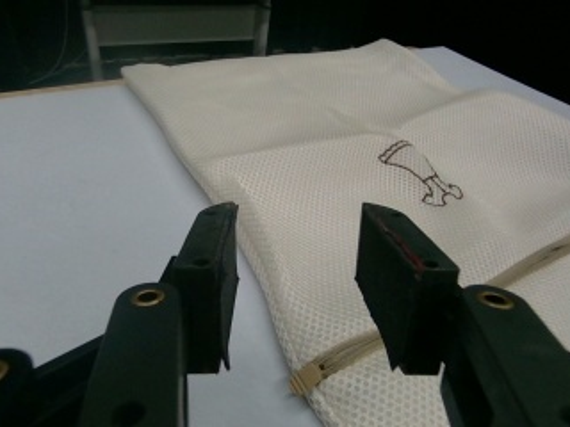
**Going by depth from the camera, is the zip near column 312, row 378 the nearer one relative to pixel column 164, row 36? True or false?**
true

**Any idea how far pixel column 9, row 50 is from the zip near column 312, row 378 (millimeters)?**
about 1537 mm

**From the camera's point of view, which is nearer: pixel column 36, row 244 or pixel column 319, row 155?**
pixel column 36, row 244

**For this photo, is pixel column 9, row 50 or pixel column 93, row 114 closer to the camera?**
pixel column 93, row 114

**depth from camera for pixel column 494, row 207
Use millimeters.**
about 336 mm

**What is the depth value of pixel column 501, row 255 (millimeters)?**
about 285 mm

